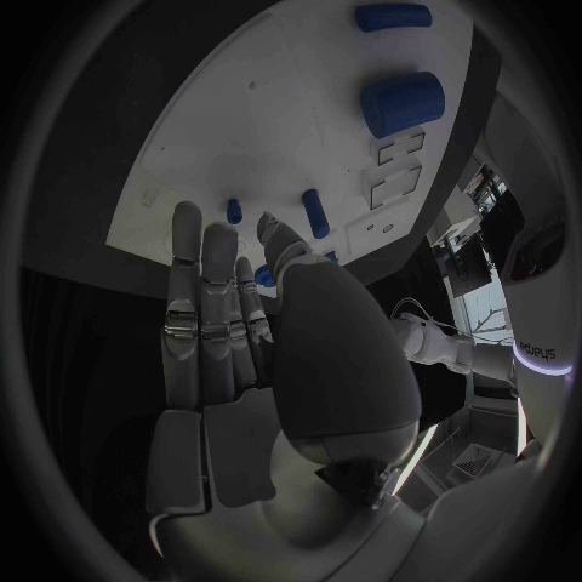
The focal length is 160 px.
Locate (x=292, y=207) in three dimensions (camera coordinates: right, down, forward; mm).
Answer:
(6, -67, 157)

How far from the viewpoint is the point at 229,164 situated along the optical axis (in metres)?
0.099

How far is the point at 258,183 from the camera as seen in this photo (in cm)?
12.0

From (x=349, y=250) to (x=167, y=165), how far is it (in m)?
0.304

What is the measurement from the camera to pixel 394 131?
0.256ft

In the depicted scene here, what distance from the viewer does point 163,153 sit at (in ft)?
0.234

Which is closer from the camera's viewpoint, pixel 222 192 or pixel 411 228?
pixel 222 192

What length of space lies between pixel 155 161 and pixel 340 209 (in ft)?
0.645

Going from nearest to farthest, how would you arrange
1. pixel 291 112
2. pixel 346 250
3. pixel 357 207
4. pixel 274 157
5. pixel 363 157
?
pixel 291 112 → pixel 274 157 → pixel 363 157 → pixel 357 207 → pixel 346 250

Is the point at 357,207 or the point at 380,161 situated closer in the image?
the point at 380,161

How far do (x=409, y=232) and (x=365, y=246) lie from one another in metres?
0.136

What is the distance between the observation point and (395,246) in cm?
38.0

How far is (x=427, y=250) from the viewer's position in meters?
1.149

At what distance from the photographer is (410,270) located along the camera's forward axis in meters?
1.175

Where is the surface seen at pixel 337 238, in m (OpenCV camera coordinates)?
(0.082, -0.068, 0.251)

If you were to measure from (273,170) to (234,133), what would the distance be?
3.9cm

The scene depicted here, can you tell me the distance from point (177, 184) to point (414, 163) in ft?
0.732

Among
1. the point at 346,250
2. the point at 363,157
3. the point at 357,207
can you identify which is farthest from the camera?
the point at 346,250

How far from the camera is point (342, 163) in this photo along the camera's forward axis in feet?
0.441

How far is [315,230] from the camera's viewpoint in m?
0.136

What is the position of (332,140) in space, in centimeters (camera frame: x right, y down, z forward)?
(3.9, -10.1, 11.2)

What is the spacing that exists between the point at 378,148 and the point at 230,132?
12.5cm

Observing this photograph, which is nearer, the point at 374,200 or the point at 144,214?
the point at 144,214
